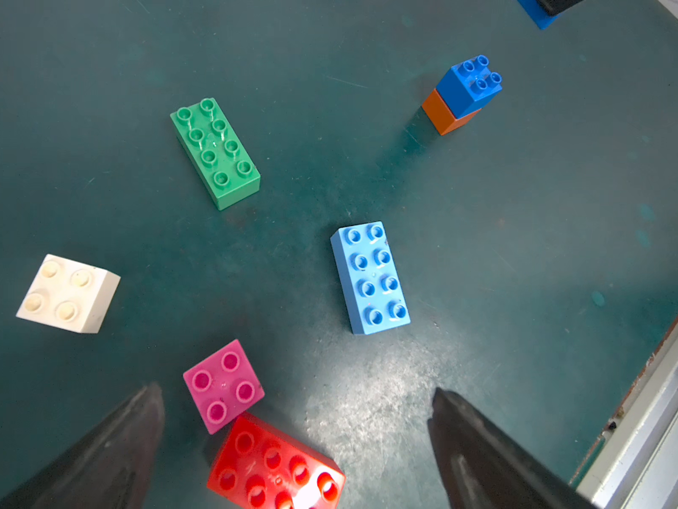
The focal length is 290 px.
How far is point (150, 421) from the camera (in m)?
0.089
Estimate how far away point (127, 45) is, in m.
0.210
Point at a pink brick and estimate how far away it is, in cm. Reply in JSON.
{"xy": [224, 385], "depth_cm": 14.5}
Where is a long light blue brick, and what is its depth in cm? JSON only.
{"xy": [370, 277], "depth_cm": 17.5}
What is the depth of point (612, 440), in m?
0.193
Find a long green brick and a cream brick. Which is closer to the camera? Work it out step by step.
Long green brick: at (216, 152), depth ≈ 17.6 cm
Cream brick: at (68, 292), depth ≈ 14.5 cm
Compare the depths: 14.5 < 17.6
Closer: cream brick
